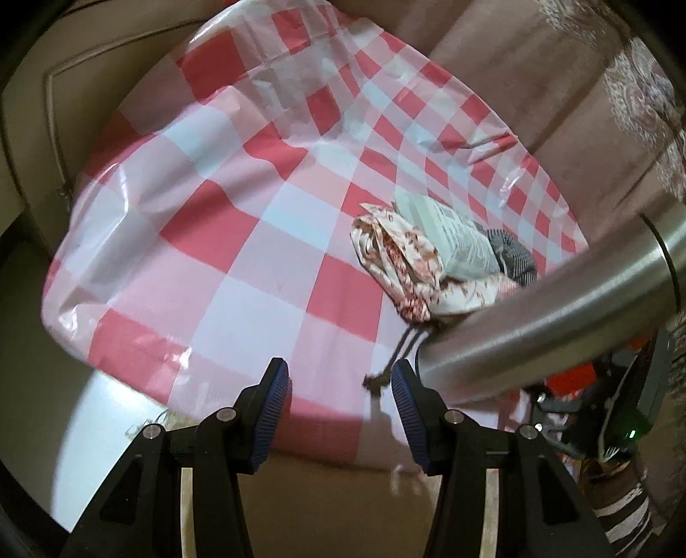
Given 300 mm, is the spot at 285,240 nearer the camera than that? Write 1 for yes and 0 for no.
1
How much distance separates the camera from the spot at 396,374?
113 mm
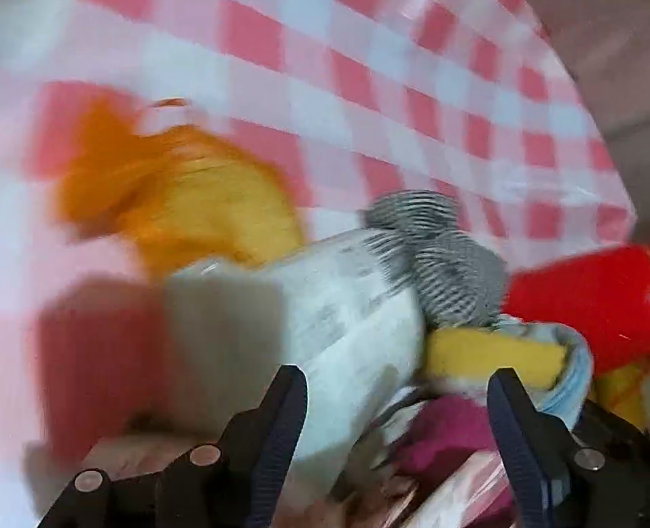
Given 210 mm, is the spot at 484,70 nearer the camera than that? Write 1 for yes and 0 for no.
0
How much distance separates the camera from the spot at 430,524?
143 mm
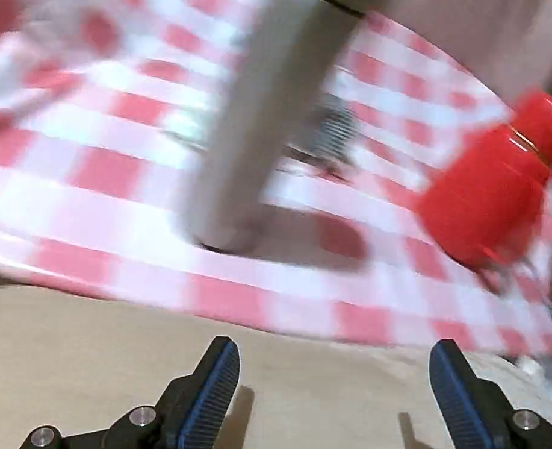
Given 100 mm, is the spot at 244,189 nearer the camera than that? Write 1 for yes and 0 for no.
0
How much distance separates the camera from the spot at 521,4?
532 mm
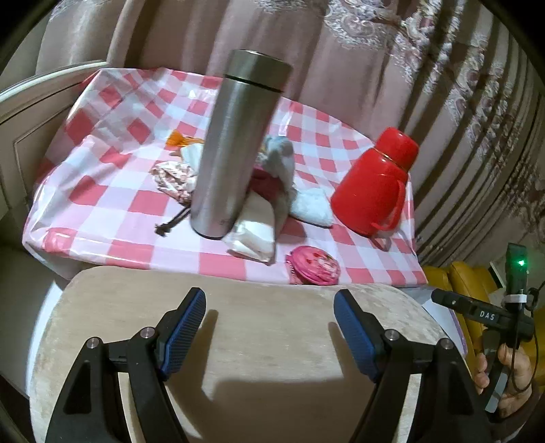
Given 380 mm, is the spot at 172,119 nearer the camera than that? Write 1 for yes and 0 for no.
0
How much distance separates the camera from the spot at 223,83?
154 mm
